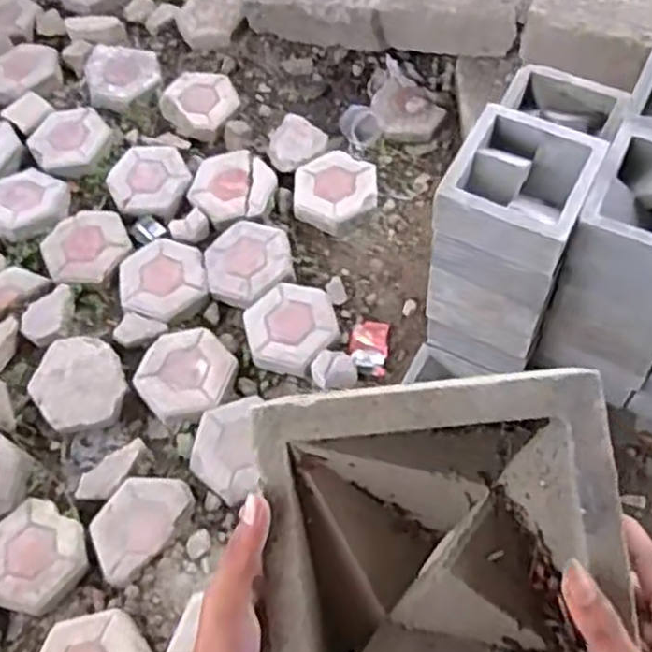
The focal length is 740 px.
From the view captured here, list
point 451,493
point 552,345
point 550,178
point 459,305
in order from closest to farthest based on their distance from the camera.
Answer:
1. point 451,493
2. point 550,178
3. point 459,305
4. point 552,345

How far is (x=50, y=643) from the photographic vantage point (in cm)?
134.8

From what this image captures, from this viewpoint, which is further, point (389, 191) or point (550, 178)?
point (389, 191)

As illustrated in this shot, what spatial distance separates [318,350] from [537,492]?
117.9 centimetres

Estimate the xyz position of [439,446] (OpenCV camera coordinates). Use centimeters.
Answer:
(6.9, 7.3, 45.0)

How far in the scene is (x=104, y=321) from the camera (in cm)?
169.5

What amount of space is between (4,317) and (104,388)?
309 millimetres

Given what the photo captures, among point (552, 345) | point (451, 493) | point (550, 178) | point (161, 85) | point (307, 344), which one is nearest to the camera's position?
point (451, 493)

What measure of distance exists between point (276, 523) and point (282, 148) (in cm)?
151.4

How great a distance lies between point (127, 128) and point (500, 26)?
3.309 ft

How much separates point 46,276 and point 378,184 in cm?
83.4

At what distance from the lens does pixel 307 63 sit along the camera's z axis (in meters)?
2.018

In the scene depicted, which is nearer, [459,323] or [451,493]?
[451,493]

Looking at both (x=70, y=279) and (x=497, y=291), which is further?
(x=70, y=279)

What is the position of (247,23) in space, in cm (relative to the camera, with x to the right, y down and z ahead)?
(-22.5, -86.5, 206.7)

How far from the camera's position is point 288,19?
1950 mm

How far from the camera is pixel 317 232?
177.9cm

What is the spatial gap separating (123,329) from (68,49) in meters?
0.972

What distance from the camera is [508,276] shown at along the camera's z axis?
113.9cm

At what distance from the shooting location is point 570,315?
1303mm

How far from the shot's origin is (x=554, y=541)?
435 millimetres

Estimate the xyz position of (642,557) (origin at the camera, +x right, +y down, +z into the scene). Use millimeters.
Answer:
(184, 134, 435)

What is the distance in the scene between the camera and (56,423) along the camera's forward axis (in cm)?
158.7
